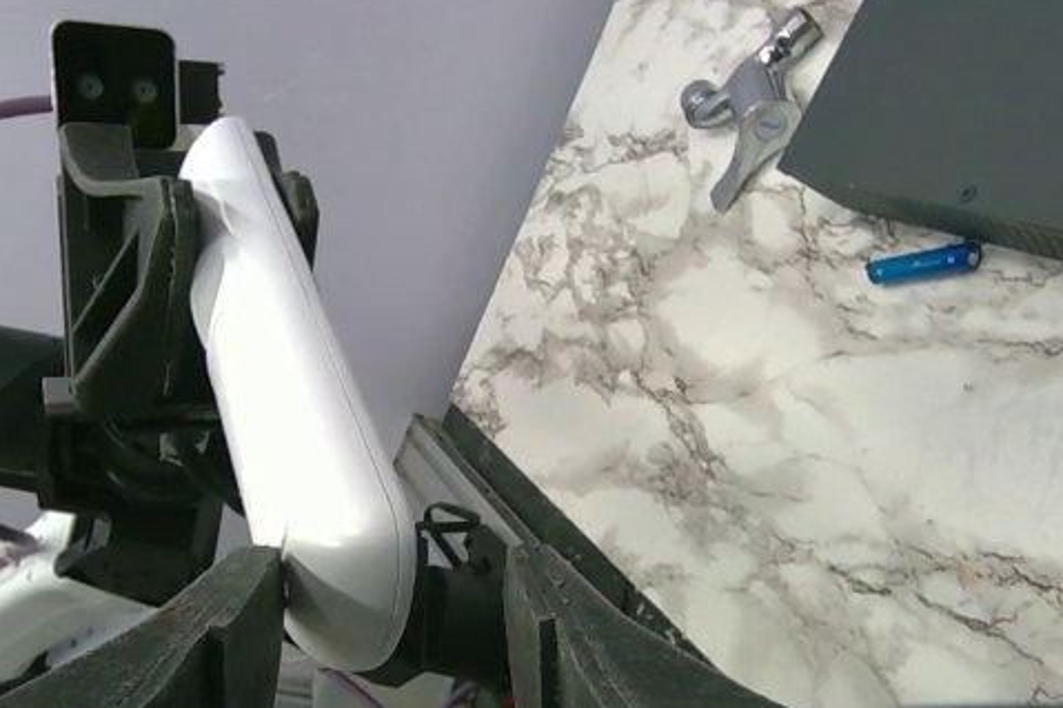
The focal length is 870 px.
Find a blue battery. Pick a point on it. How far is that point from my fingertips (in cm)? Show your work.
Where the fingertips would meet: at (394, 568), depth ≈ 14.9 cm
Blue battery: at (959, 258), depth ≈ 32.1 cm
Forward = object depth − fingertip depth = 32.1 − 14.9 = 17.2 cm
Right of the fingertips ≈ 20.3 cm
Down from the fingertips ≈ -9.2 cm
Distance = √(forward² + right² + down²) = √(17.2² + 20.3² + (-9.2)²) = 28.2 cm
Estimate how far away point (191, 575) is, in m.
0.390
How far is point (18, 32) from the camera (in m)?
0.594
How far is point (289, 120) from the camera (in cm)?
66.5
